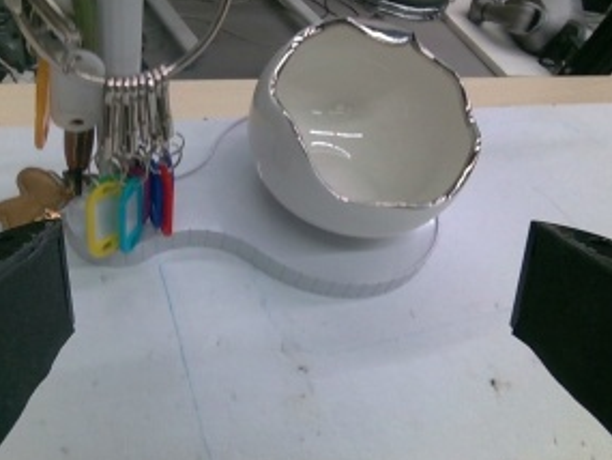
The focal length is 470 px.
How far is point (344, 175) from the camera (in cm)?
32.6
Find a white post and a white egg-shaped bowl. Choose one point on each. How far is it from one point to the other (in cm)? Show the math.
White post: at (119, 9), depth ~ 18.0 cm
White egg-shaped bowl: at (363, 134), depth ~ 32.7 cm
Offset in the image plane ~ 13.4 cm
Depth offset = 32.7 - 18.0 = 14.7 cm
Distance = sqrt(offset in the image plane**2 + depth offset**2) = sqrt(13.4**2 + 14.7**2) = 19.9 cm
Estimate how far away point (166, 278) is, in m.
0.27
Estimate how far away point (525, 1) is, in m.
2.04
